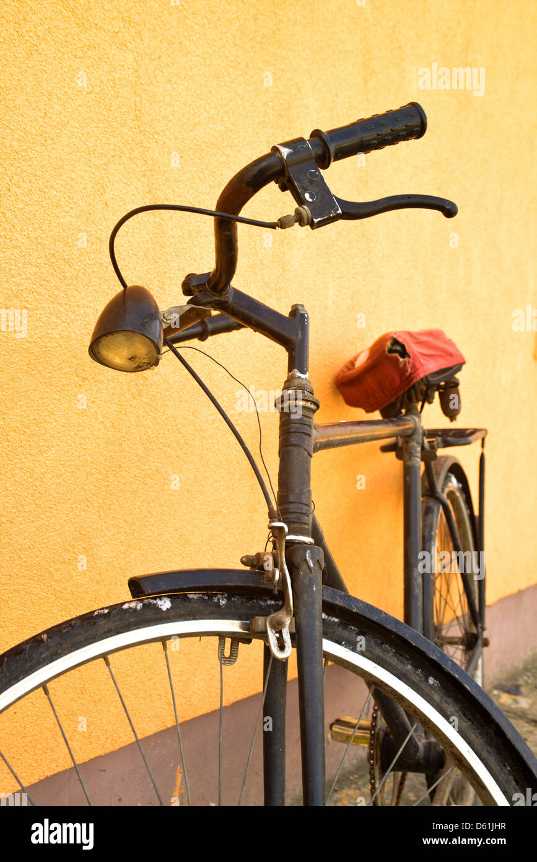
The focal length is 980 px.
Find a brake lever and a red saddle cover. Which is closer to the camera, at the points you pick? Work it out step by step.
Brake lever: pixel (395, 204), depth: about 82.9 cm
Red saddle cover: pixel (394, 366), depth: about 138.9 cm
Depths: 82.9 < 138.9
Closer: brake lever
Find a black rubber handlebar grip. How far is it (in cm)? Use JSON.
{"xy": [373, 133], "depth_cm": 81.5}
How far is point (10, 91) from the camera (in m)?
1.08
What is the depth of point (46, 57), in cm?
111.1
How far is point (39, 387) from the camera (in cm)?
114.6
